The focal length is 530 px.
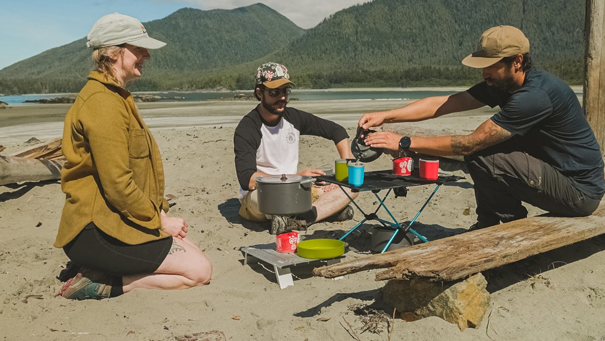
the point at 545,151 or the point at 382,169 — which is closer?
the point at 545,151

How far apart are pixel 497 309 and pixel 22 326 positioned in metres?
2.99

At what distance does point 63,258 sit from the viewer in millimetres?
4841

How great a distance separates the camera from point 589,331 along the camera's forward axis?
317cm

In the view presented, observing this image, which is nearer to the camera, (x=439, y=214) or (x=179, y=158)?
(x=439, y=214)

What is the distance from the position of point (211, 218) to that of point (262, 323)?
9.26 feet

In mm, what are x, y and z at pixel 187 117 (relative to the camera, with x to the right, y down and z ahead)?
(-4406, -2037, 20393)

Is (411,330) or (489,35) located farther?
(489,35)

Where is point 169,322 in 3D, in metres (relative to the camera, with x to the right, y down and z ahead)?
(-0.87, 0.99, 3.54)

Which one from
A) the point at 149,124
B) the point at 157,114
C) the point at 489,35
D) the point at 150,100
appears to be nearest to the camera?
the point at 489,35

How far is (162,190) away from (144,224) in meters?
0.39

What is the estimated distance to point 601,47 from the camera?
7120mm

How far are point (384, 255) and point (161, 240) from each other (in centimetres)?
171

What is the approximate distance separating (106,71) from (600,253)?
4144 millimetres

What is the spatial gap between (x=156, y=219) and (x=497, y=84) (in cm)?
284

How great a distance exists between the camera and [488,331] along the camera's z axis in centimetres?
308

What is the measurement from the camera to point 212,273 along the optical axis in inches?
172

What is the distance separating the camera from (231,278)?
14.3 ft

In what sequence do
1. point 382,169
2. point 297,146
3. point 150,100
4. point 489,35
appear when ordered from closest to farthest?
point 489,35, point 297,146, point 382,169, point 150,100

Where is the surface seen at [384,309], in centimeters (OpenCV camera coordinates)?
(53, 89, 341)

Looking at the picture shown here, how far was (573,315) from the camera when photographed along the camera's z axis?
3355mm

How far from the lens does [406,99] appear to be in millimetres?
34101

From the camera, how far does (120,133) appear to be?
356cm
